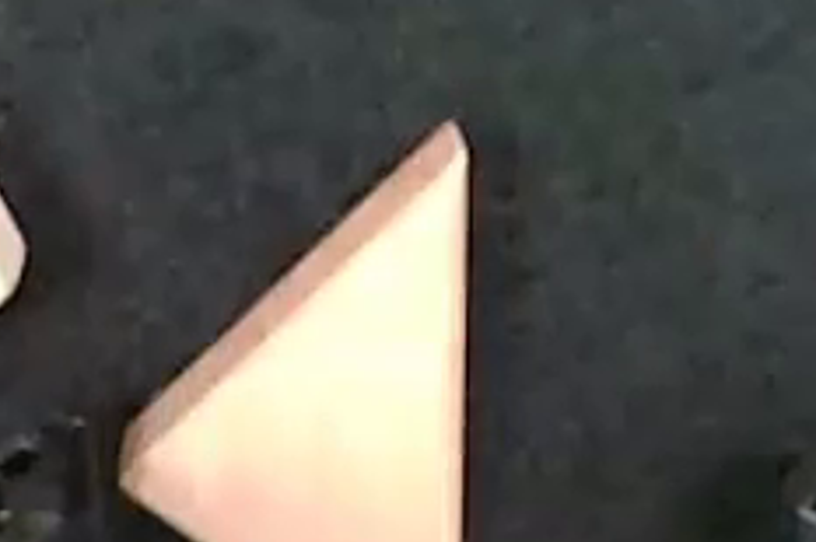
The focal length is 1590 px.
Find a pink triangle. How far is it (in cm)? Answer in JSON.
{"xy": [341, 449], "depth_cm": 12.5}
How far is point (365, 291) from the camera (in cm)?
11.9
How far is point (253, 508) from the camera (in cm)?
12.7
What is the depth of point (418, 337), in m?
0.121
